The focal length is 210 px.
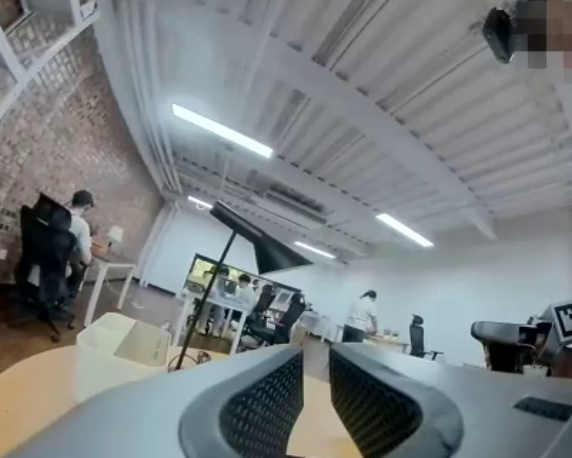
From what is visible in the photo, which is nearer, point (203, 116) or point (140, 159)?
point (203, 116)

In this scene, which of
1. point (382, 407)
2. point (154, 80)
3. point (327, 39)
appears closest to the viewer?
point (382, 407)

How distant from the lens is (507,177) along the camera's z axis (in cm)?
185.4

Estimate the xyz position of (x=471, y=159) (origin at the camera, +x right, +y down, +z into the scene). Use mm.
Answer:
(2173, -855, 1928)

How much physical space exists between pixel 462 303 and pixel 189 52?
527.2 cm

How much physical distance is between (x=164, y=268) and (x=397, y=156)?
18.704ft

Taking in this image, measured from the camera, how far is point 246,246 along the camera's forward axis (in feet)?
18.309

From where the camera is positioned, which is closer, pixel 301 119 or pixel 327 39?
pixel 327 39

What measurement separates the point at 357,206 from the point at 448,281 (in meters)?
2.249

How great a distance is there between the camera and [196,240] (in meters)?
5.580

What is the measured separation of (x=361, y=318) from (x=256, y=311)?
182.4 cm

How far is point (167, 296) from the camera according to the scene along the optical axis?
5052 millimetres

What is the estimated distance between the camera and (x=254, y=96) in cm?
235.0

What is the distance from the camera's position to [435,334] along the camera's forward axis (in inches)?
118.80

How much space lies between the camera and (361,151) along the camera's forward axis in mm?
2625

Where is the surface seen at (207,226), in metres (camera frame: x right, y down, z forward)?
(-2.090, -0.076, 5.685)

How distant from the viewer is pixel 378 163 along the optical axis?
269.9 cm

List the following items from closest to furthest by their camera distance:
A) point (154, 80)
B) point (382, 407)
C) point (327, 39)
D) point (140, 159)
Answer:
point (382, 407) < point (327, 39) < point (154, 80) < point (140, 159)

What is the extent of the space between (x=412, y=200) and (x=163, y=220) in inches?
228.50

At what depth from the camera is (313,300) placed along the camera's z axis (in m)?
5.216

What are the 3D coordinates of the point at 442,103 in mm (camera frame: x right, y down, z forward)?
(1460, -1229, 1553)

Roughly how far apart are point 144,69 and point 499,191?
4.650 meters
